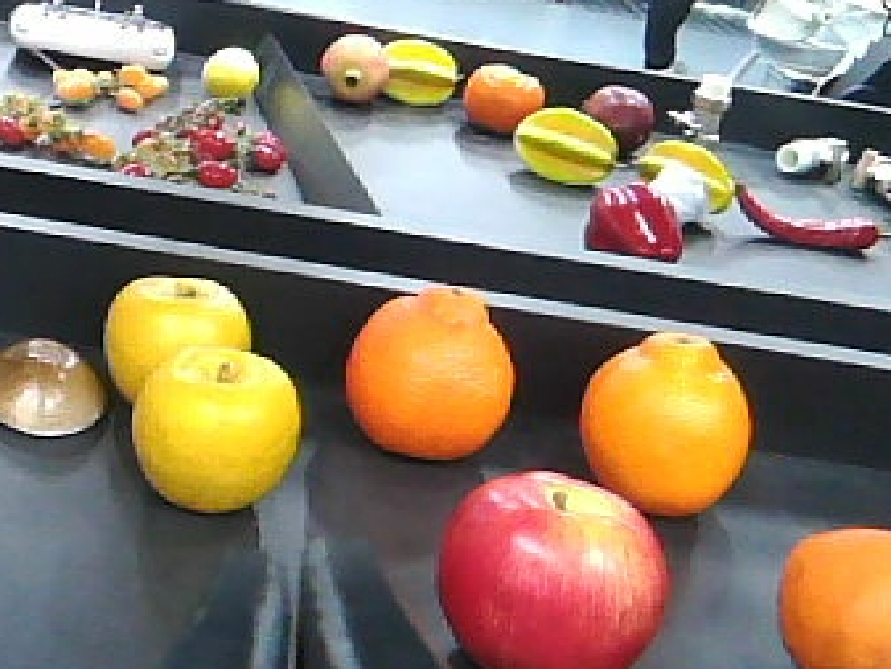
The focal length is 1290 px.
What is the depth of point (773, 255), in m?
1.232
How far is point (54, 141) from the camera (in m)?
1.145
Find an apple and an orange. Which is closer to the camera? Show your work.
Apple: pixel (551, 567), depth ≈ 53.1 cm
Orange: pixel (662, 421), depth ≈ 70.1 cm
Comparison: 53.1 < 70.1
Closer to the camera: apple
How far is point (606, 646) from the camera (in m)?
0.530
